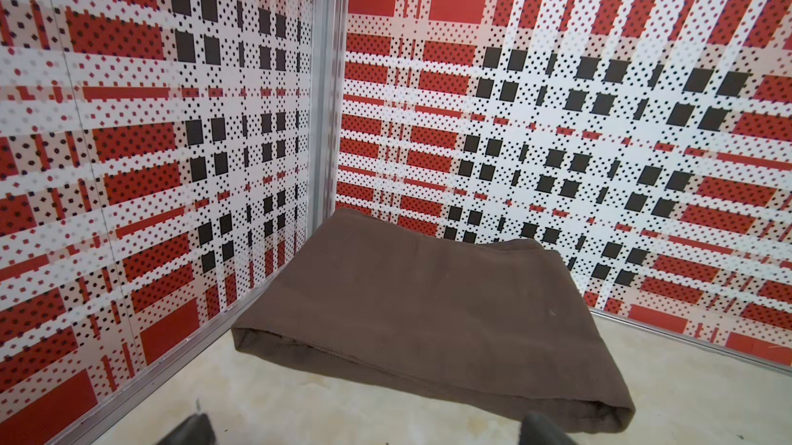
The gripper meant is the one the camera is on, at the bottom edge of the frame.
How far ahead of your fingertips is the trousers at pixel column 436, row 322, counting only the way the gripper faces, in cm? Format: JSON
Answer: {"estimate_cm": 20.0}
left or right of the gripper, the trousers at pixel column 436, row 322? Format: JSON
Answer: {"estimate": "right"}
